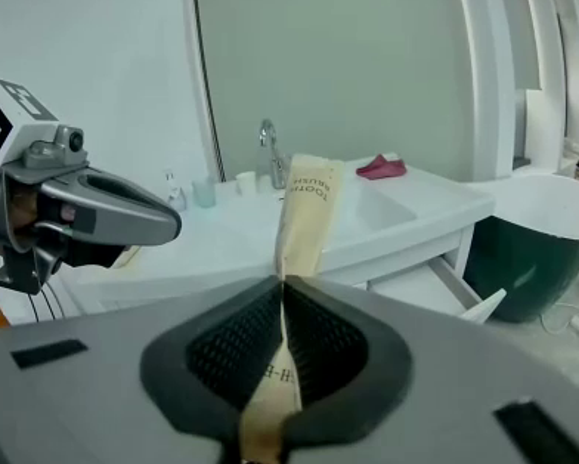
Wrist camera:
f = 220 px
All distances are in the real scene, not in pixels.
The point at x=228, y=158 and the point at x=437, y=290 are 93.8 cm apart.
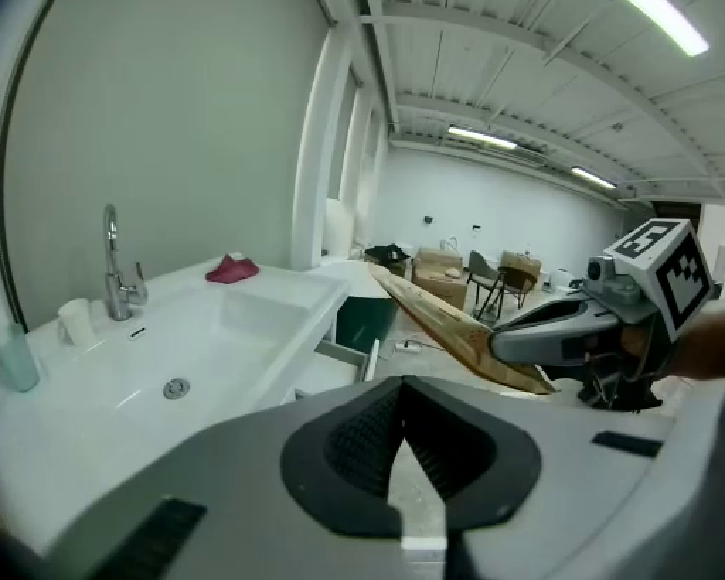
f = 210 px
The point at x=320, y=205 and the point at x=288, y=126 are 62.4 cm apart.
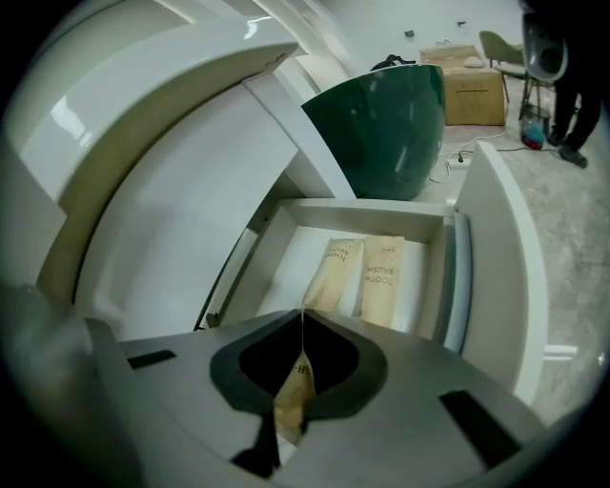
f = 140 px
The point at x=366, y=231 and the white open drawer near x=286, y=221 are 12.7 cm apart.
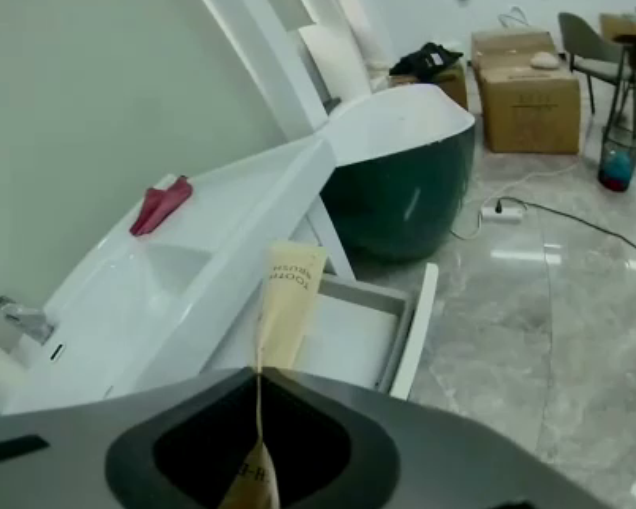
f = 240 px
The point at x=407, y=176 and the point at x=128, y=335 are 72.4 cm apart.
